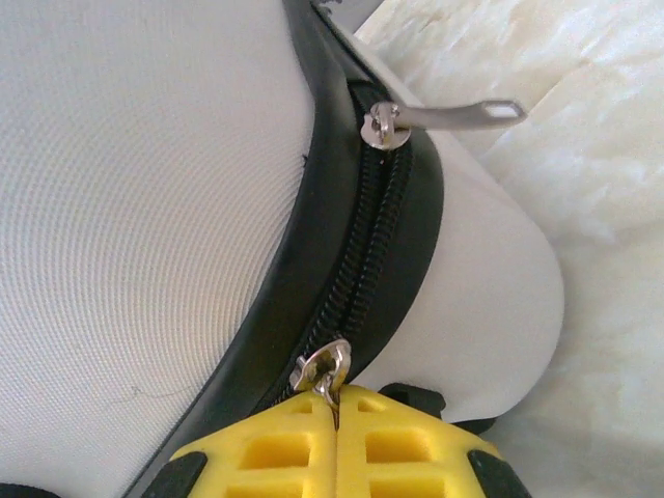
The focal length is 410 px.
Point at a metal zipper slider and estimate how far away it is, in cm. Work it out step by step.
Pixel: (322, 374)
Edges: (291, 374), (342, 384)
Span in pixels = sqrt((342 - 291)^2 + (384 - 374)^2) = 52 px
Real span ≈ 1.1 cm
Distance from the camera = focal length * real span / span in pixels = 410 * 1.1 / 52 = 8.7 cm
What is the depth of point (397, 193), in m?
0.10
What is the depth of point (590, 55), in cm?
18.8
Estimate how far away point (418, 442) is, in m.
0.07
